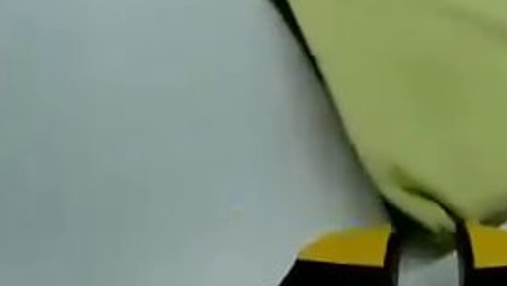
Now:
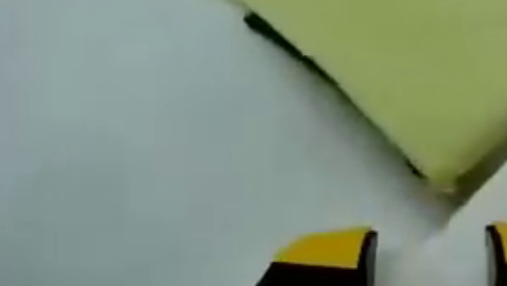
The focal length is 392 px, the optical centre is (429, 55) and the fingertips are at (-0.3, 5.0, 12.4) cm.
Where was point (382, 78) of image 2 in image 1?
[383, 107]
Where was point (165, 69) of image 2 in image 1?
[170, 8]
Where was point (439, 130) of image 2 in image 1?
[426, 180]
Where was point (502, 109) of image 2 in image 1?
[491, 185]
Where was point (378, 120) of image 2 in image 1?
[360, 147]
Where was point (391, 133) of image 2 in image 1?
[370, 165]
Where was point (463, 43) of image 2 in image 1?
[477, 102]
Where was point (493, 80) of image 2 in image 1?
[493, 151]
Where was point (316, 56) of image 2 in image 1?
[320, 56]
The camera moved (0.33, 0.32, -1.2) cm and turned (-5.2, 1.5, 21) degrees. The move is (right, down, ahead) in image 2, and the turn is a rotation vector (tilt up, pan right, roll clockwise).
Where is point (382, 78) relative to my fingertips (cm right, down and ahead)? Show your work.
Same point in image 1: (383, 107)
Lens distortion: small
With the camera's turn undone = (383, 107) rotated by (5.2, -1.5, -21) degrees = (388, 87)
Shift in y = 87 − 78 = 9 px, too small to triangulate
Depth by eye ≈ 17.8 cm
Right of the camera = (x − centre x) × depth ÷ focal length = (382 − 429) × 17.8 ÷ 392 = -2.1 cm
Down from the camera = (y − centre y) × depth ÷ focal length = (78 − 55) × 17.8 ÷ 392 = 1.0 cm
Offset = (right, down, depth) − fingertips = (-2.1, 1.0, 17.8) − (-0.3, 5.0, 12.4) = (-1.8, -4.0, 5.4) cm
Would closing now pinch that exact spot? no
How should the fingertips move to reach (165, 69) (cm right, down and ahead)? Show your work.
Same point in image 1: (170, 8)
Lens distortion: too large to triangulate
Depth by eye ≈ 18.8 cm
Right of the camera ≈ -15.2 cm
Down from the camera ≈ 0.8 cm
Offset = (right, down, depth) − fingertips = (-15.2, 0.8, 18.8) − (-0.3, 5.0, 12.4) = (-14.9, -4.2, 6.4) cm
Would closing now pinch that exact spot? no
